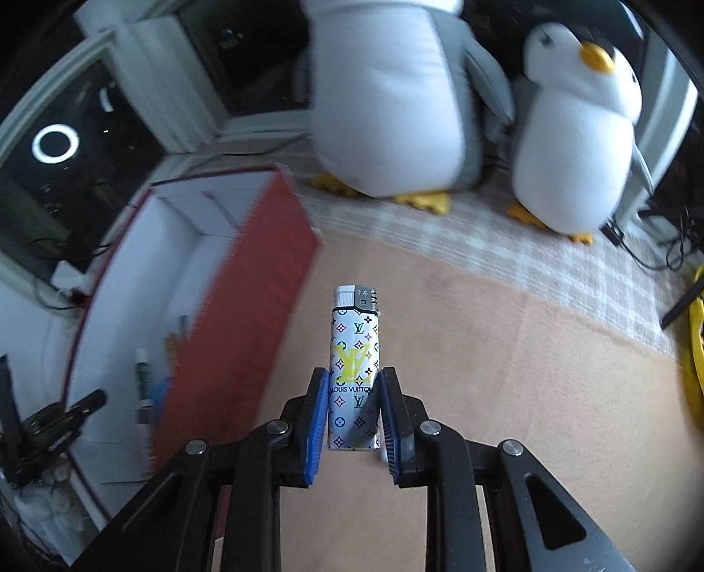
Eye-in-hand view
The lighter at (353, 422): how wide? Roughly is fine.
2 centimeters
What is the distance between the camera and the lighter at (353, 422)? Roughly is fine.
11 centimeters
